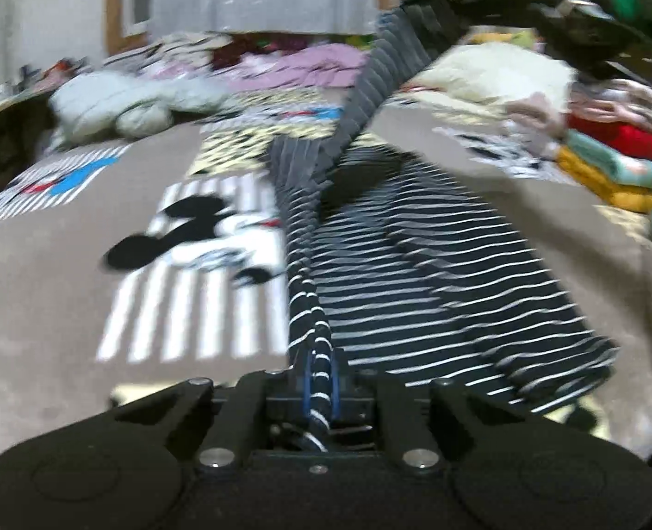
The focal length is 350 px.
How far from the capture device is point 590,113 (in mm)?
425

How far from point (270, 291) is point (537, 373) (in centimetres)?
18.0

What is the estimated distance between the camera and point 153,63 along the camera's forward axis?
3.801 feet

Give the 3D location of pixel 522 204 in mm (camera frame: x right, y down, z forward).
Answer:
(253, -80, 388)

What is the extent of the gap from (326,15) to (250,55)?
0.497 metres

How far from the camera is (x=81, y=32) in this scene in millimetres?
1177

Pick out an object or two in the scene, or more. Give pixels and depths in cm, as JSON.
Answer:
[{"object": "taupe cartoon-mouse blanket", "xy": [40, 302], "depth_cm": 21.4}]

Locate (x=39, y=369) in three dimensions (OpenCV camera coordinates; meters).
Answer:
(-0.192, 0.068, 0.163)

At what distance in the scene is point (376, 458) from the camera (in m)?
0.061

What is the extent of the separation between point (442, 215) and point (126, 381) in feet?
0.905

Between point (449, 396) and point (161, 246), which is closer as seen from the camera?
point (449, 396)

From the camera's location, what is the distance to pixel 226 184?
0.395 metres

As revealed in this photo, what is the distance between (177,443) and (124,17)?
2.090 m

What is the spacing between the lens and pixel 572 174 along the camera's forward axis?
1.697 feet

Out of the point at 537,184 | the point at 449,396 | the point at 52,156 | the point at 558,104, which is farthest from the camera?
the point at 558,104

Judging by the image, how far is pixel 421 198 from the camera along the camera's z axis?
31.7 cm

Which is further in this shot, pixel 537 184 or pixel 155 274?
pixel 537 184

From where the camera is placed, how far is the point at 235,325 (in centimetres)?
21.0
